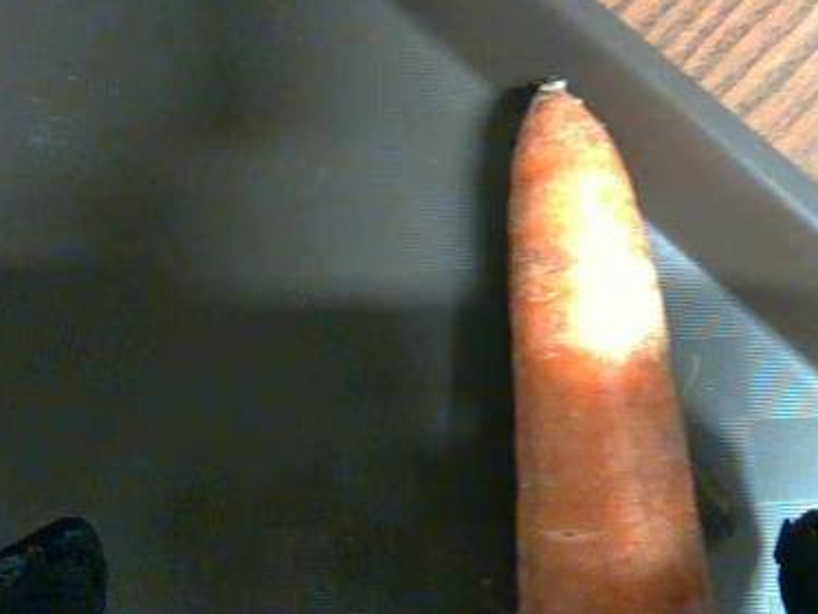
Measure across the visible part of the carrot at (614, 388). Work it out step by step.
True size ≈ 2.0 cm
Edges: (515, 391), (673, 387)
Apparent size = √((673 − 515)² + (391 − 387)²) = 158 px
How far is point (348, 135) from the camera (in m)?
0.11
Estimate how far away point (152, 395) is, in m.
0.11
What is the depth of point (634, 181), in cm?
10.8
